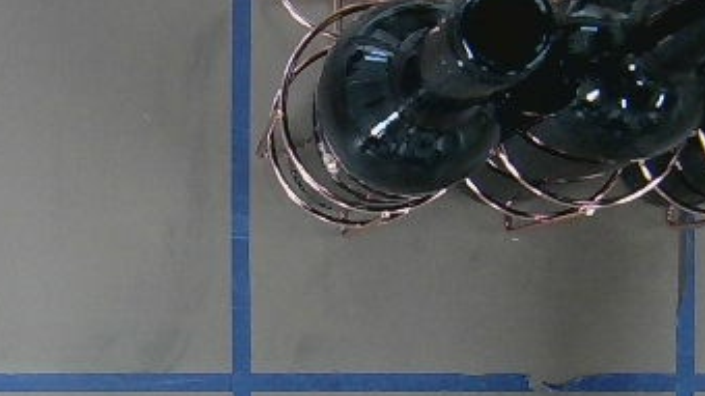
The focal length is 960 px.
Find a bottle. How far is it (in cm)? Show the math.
Location: (413, 77)
Edges: (344, 34), (496, 115)
Apparent span = √((496 − 344)² + (115 − 34)²) = 172 px
Physical span ≈ 6.3 cm
Distance from the camera = focal length × physical span ÷ apparent span = 960 × 6.3 ÷ 172 = 35.2 cm
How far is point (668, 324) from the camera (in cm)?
51.7
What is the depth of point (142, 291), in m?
0.512
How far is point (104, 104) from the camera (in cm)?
51.0
